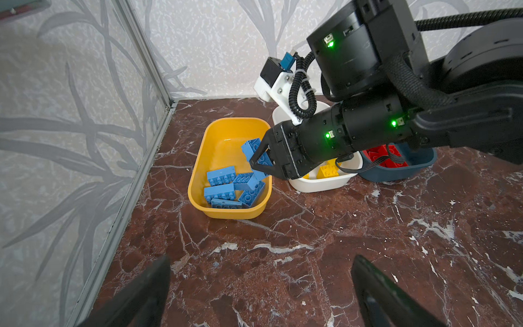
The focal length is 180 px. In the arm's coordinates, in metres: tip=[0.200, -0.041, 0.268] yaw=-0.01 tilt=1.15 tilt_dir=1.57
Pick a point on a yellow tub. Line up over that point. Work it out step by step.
Yellow tub: at (227, 132)
Where the gripper would land: (261, 306)
Gap right in the picture ≈ -0.089 m
Gap up in the picture ≈ 0.364 m
Picture right, in the arm's axes = (cos(yaw), sin(yaw)) = (cos(-0.01), sin(-0.01)) = (1.000, -0.010)
Picture up, in the arm's axes = (-sin(yaw), cos(yaw)) = (0.010, 1.000)
Move = gap right × picture right + gap up × picture up = -0.089 × (1.000, -0.010) + 0.364 × (0.010, 1.000) = (-0.085, 0.365) m
Target = tip + move = (0.200, -0.041) + (-0.085, 0.365) = (0.115, 0.324) m
Distance to move = √((-0.085)² + 0.365²) = 0.375 m
Lined up before the move (within 0.02 m)? 0.375 ≥ 0.02, so no
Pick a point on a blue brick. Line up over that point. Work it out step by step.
Blue brick: at (222, 176)
Where the gripper would land: (261, 306)
Gap right in the picture ≈ -0.085 m
Gap up in the picture ≈ 0.221 m
Picture right, in the arm's axes = (cos(yaw), sin(yaw)) = (cos(-0.01), sin(-0.01)) = (1.000, -0.010)
Picture up, in the arm's axes = (-sin(yaw), cos(yaw)) = (0.010, 1.000)
Move = gap right × picture right + gap up × picture up = -0.085 × (1.000, -0.010) + 0.221 × (0.010, 1.000) = (-0.083, 0.222) m
Target = tip + move = (0.200, -0.041) + (-0.083, 0.222) = (0.117, 0.181) m
Distance to move = √((-0.083)² + 0.222²) = 0.237 m
Lined up before the move (within 0.02 m)? 0.237 ≥ 0.02, so no
